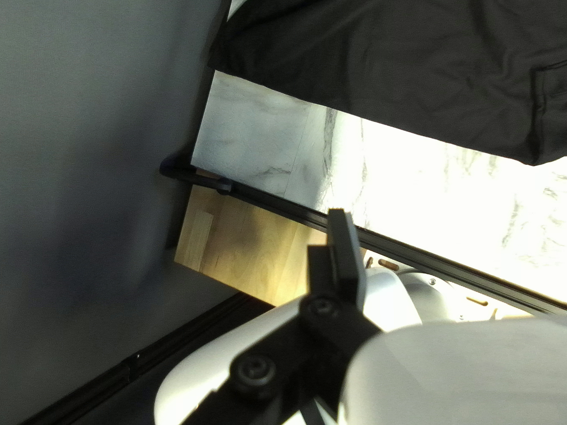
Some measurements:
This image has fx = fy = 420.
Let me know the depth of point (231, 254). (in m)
0.657 m
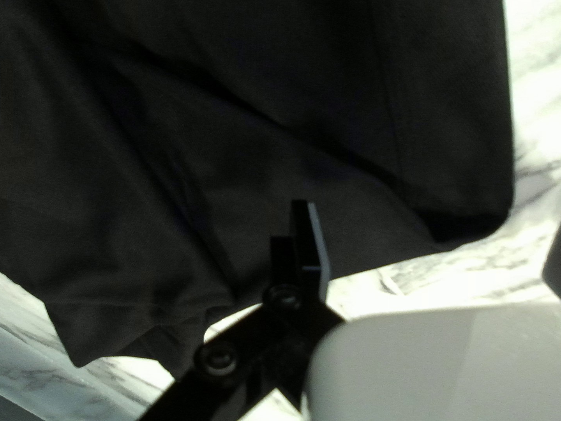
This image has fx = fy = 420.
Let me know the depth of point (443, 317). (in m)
0.078 m
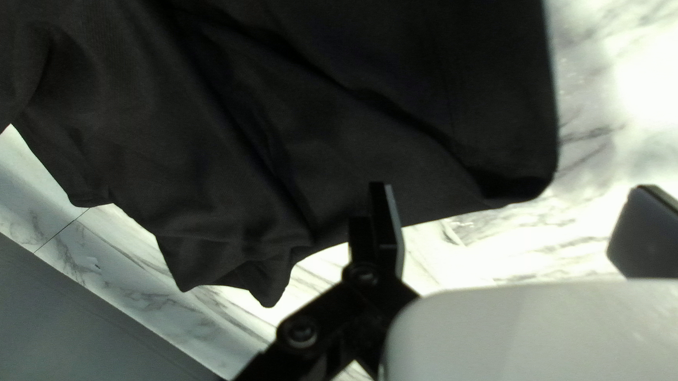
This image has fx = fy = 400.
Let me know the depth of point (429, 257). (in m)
0.232 m
